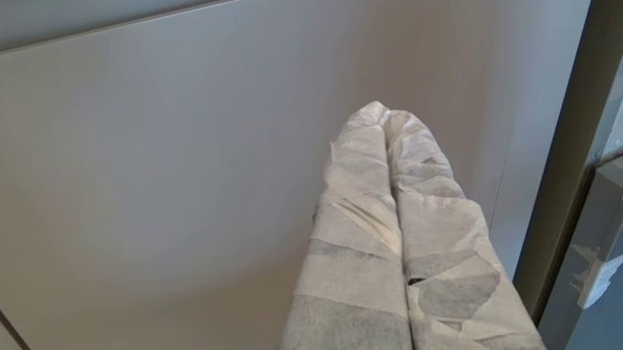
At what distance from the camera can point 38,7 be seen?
27.8 cm

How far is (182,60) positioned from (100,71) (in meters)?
0.047

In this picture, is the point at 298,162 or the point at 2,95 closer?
the point at 2,95

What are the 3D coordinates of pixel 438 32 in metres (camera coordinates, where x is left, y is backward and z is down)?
(-0.101, -0.423, -0.114)

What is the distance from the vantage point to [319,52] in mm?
373

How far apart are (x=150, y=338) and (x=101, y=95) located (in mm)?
232

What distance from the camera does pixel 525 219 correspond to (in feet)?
2.366

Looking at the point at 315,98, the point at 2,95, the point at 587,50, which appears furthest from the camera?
the point at 587,50

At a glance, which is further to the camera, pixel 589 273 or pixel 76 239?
pixel 589 273

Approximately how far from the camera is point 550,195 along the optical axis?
764mm

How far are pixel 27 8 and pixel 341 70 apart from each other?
7.99 inches

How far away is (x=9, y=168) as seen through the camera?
0.307 metres

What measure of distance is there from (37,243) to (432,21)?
31.8 centimetres

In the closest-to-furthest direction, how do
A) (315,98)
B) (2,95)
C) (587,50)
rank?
(2,95)
(315,98)
(587,50)

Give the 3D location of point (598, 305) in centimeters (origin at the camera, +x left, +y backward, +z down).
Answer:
(-46.9, -86.2, 21.3)

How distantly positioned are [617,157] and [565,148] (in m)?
0.081

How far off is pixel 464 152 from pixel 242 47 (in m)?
0.292

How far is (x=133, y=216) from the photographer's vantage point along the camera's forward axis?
14.60 inches

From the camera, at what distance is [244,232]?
1.439 ft

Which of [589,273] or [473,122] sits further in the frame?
[589,273]

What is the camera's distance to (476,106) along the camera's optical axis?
509 millimetres

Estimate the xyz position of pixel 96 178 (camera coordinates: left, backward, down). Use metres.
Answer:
(0.132, -0.340, 0.002)

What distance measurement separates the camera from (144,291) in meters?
0.420
